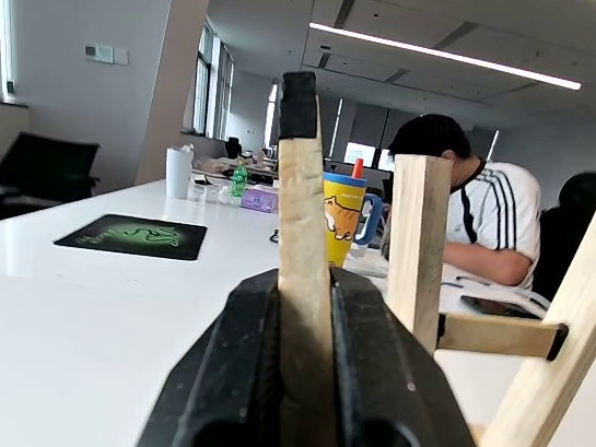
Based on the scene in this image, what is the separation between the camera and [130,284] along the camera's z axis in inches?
19.53

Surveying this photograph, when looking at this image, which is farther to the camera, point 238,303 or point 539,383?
point 539,383

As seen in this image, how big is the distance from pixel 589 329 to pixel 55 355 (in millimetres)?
451

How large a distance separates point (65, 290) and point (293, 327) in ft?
1.611

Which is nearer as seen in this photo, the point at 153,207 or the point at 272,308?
the point at 272,308

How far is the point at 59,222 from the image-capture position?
0.733 metres

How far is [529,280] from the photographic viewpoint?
3.070 feet

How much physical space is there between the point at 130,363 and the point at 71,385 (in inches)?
2.02

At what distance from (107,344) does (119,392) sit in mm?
81

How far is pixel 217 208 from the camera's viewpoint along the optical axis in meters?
1.208

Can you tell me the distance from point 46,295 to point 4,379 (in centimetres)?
17.1

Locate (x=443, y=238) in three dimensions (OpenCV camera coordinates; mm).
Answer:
(84, 9, 191)

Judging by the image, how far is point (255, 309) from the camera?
67mm

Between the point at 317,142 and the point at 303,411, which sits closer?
the point at 303,411

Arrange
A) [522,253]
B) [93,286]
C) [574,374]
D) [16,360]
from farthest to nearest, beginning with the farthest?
[522,253] → [93,286] → [16,360] → [574,374]

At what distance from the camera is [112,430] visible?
244 millimetres

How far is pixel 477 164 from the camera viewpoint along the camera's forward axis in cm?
114.6

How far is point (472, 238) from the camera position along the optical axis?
3.442 ft

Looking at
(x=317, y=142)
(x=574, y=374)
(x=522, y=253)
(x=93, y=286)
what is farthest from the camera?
(x=522, y=253)

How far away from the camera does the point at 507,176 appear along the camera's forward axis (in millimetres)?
1018

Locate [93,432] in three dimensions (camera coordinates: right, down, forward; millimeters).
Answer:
(-155, 158, 239)

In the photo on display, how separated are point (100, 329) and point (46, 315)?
0.226ft

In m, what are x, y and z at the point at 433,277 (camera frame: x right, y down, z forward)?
(0.080, 0.032, 0.192)
